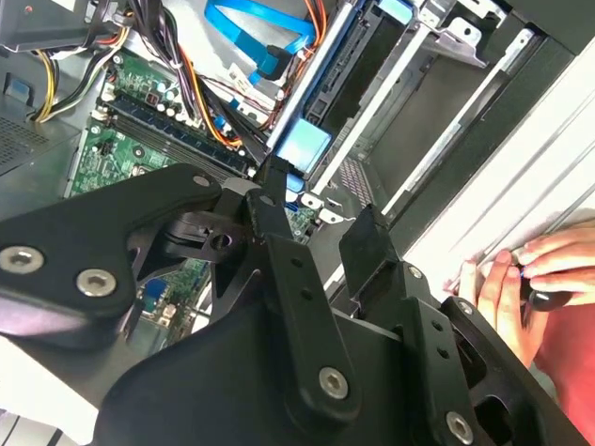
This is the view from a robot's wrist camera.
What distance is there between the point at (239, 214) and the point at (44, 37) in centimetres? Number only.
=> 20.2
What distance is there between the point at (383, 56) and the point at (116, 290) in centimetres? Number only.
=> 18.0
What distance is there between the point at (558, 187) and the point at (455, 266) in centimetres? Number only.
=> 13.8
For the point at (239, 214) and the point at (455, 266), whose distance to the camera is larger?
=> point at (455, 266)
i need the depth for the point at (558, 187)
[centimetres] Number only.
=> 39.5
